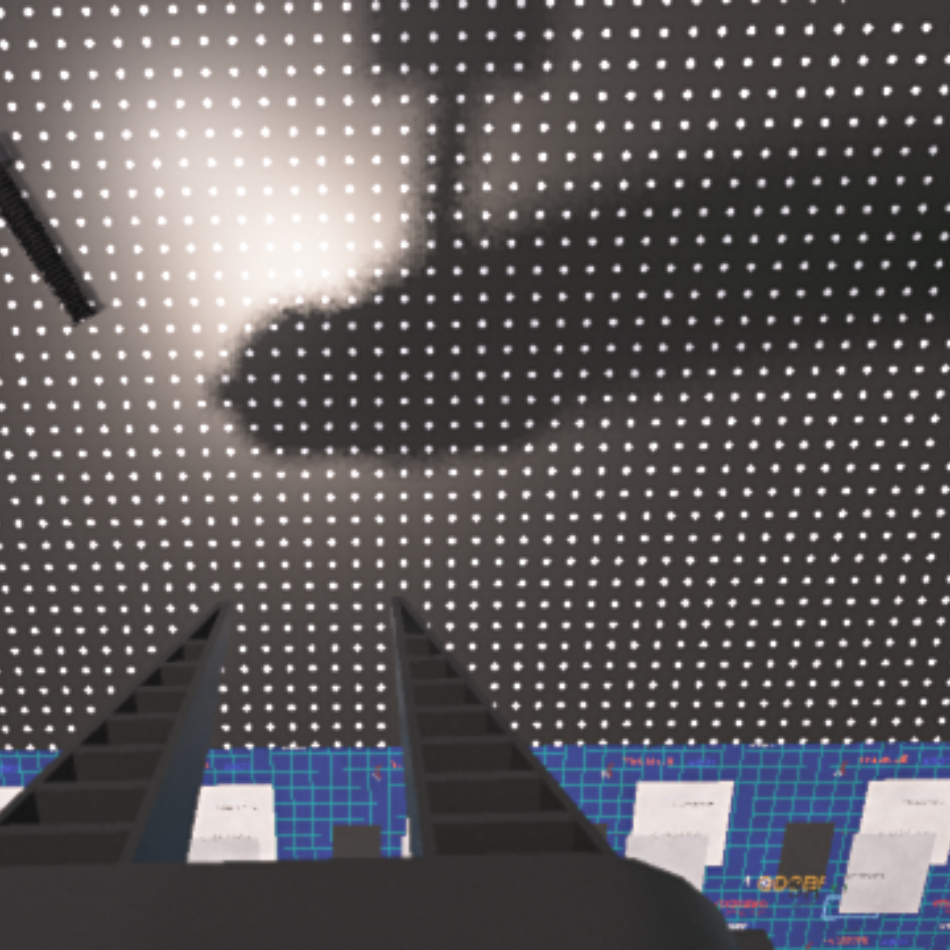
Counting only the direction the gripper points, the bolt @ <22, 220> is ahead of the jaw tips by 11.2 centimetres.
Counting only the direction the gripper points, pixel <11, 328> is ahead of the jaw tips by 12.3 centimetres.
Counting only the direction the gripper points, pixel <3, 175> is ahead of the jaw tips by 11.4 centimetres.
Relative to the jaws, the side-to-side position of the bolt @ <22, 220> is 8.9 centimetres left.
